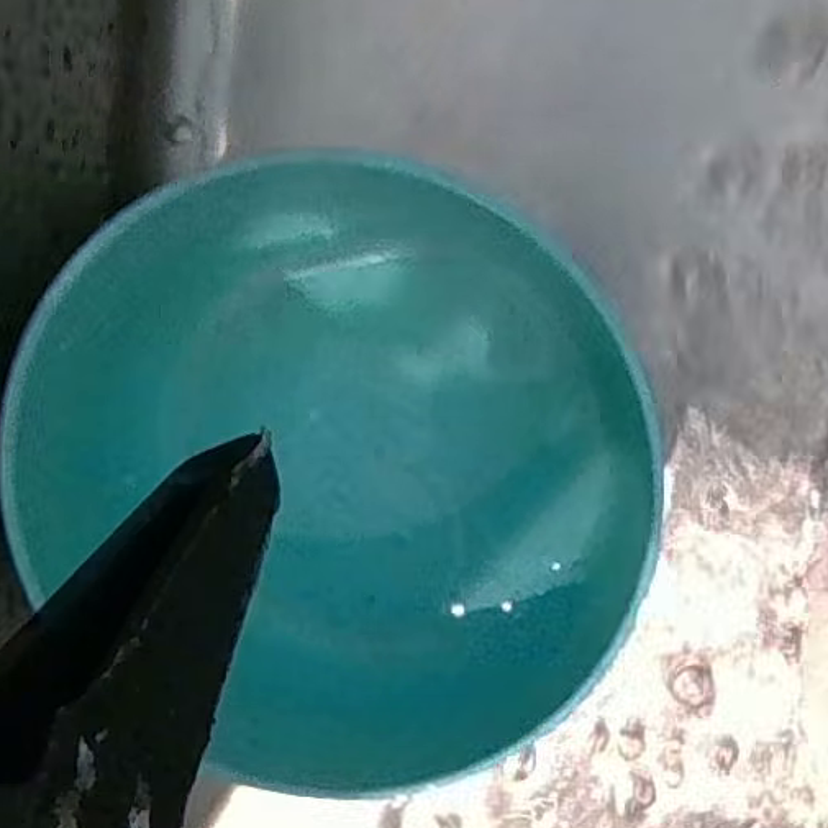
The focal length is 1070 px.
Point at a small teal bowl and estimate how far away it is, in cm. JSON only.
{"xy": [313, 297], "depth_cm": 21.9}
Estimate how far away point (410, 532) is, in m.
0.231
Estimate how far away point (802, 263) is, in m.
0.230
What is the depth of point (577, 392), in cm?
22.3
